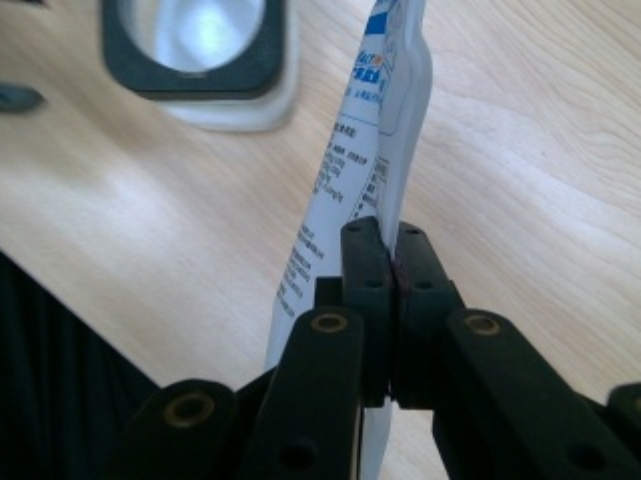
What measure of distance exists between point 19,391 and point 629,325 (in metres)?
0.402

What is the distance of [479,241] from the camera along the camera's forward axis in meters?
0.256

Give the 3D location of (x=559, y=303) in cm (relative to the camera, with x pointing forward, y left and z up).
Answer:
(25.5, -14.5, -3.8)

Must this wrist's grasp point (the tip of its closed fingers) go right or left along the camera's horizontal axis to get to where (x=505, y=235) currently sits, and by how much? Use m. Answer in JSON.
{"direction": "right", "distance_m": 0.096}

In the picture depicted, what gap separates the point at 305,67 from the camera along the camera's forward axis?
256mm

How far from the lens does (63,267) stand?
0.874ft

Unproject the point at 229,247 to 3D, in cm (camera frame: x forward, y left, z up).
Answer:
(26.2, 5.3, -0.4)

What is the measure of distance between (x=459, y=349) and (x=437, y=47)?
0.762 feet

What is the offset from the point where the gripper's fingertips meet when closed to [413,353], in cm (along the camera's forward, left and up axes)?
(-3.2, -0.2, -1.4)

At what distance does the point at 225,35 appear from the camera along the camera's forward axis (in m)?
0.218

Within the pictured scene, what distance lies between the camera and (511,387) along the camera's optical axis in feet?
0.185

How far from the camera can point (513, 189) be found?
254 millimetres

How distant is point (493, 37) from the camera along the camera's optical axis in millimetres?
250

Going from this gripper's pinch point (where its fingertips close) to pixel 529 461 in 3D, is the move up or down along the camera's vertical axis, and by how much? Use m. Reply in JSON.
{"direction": "down", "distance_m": 0.018}

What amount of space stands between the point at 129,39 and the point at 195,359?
17.6cm

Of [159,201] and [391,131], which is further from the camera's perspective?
[159,201]

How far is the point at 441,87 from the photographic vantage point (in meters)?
0.253

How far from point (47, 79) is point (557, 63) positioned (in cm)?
30.1

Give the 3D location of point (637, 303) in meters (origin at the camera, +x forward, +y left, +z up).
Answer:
(0.253, -0.194, -0.038)

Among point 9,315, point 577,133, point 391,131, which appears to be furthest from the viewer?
point 9,315

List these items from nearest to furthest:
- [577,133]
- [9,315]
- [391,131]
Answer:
[391,131] < [577,133] < [9,315]

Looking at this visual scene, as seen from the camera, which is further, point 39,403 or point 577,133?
point 39,403

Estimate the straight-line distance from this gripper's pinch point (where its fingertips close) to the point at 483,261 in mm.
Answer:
167

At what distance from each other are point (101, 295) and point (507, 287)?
243 millimetres

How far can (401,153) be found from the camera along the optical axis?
97 millimetres
